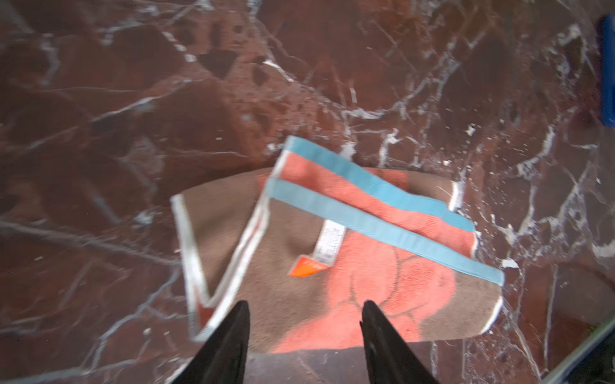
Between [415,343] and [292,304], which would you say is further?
[415,343]

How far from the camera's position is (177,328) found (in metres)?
0.166

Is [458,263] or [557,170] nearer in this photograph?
[458,263]

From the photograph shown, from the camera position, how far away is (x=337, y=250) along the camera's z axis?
0.538ft

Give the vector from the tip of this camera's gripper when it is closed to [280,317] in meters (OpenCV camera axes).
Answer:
(-0.018, 0.035, 0.063)

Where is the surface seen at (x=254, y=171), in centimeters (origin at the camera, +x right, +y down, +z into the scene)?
(-4.4, -1.6, 18.2)

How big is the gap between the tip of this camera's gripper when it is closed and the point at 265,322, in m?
0.077

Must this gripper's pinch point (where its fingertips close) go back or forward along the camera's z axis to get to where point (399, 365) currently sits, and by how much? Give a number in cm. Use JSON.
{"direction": "back", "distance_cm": 3.4}

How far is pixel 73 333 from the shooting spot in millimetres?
149

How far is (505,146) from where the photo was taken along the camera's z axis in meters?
0.261

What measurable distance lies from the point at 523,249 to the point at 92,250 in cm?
43.6

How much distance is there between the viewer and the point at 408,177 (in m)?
0.218

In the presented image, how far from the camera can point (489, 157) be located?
254mm

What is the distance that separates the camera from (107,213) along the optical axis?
0.510 feet

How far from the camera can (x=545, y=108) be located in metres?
0.281

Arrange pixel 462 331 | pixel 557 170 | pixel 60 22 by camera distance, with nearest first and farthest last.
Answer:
pixel 60 22 < pixel 462 331 < pixel 557 170

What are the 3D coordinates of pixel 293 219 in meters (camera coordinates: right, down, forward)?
(-0.009, 0.020, 0.164)

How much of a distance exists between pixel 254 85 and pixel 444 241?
0.720 ft

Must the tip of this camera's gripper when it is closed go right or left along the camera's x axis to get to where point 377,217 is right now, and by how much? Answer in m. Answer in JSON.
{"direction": "right", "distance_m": 0.058}

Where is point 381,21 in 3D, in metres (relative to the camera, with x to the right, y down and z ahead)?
(0.076, -0.159, 0.217)

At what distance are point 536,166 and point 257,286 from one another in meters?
0.361

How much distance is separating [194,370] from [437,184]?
24.6cm

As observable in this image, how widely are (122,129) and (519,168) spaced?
16.25 inches

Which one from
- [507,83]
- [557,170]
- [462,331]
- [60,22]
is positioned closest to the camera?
[60,22]

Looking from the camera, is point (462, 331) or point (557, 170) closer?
point (462, 331)

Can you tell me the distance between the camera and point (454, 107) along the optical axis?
0.789 feet

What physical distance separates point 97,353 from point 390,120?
0.979 feet
